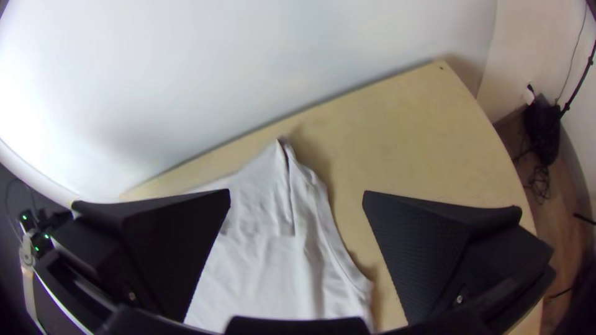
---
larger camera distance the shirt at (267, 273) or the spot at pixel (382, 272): The shirt at (267, 273).
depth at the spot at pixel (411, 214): 6.4 centimetres.
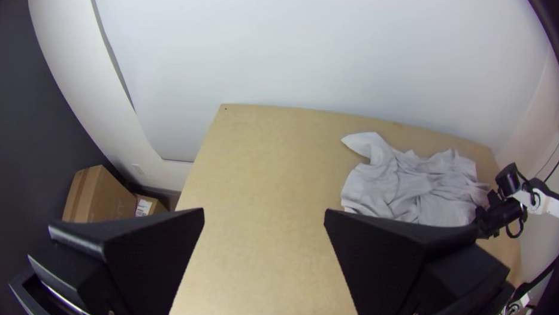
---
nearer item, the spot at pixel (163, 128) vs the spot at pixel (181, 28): The spot at pixel (181, 28).
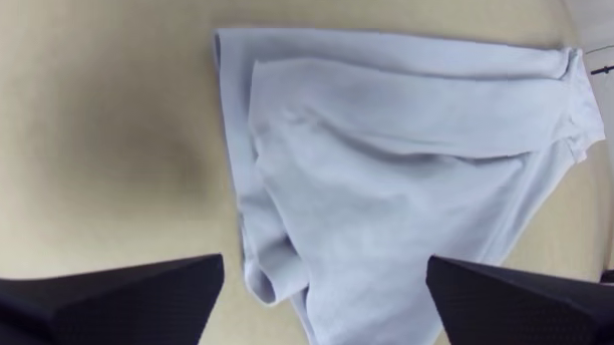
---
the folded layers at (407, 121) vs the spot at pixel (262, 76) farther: The folded layers at (407, 121).
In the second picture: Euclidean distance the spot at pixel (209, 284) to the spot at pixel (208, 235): 10.3 centimetres.
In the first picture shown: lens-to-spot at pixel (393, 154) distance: 32.0 centimetres.
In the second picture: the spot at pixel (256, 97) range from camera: 64.0 centimetres.
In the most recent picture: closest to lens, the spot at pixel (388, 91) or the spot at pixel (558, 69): The spot at pixel (388, 91).
